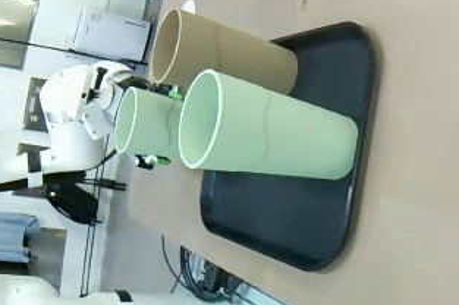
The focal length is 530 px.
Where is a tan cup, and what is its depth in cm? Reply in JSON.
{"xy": [191, 43], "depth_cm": 53.0}
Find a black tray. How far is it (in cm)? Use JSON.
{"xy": [295, 219], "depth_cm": 59.3}
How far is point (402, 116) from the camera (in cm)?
47.1
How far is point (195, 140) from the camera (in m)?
0.485
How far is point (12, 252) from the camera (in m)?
3.738
